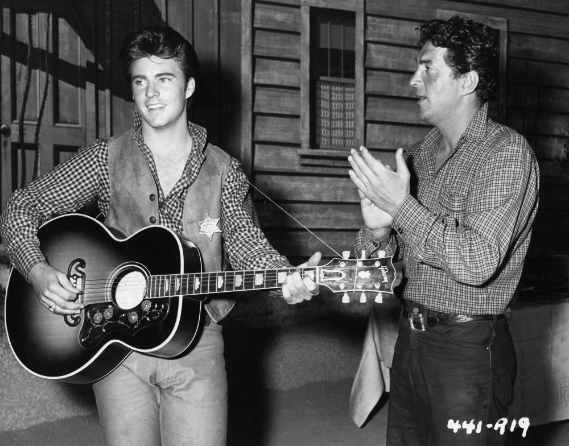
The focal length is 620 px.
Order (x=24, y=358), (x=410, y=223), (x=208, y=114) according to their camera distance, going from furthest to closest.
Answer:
1. (x=208, y=114)
2. (x=24, y=358)
3. (x=410, y=223)

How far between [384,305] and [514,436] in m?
1.27

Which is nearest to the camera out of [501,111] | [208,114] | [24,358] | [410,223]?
[410,223]

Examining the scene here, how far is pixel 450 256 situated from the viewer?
6.75 ft

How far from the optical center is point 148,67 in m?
2.42

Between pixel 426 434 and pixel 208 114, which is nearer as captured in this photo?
pixel 426 434

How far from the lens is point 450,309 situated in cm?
244

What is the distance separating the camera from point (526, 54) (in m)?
6.68

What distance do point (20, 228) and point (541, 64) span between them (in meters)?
6.01

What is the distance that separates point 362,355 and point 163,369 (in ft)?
8.45

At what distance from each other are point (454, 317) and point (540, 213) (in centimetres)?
488

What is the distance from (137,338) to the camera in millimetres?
2295

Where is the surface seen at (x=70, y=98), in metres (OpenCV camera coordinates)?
(-1.79, -1.05, 5.21)

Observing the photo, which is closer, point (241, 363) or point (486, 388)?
point (486, 388)

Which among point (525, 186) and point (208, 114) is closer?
point (525, 186)

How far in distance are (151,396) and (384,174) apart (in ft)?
3.84

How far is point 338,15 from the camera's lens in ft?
19.6

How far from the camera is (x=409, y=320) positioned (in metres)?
2.59

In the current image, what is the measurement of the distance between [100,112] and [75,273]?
9.72 ft

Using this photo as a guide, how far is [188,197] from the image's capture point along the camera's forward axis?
2.45 metres

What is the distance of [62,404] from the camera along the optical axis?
4590mm

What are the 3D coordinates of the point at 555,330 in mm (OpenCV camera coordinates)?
(1869, 741, 4297)

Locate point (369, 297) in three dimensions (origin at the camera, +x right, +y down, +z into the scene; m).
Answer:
(0.74, 0.64, 5.38)
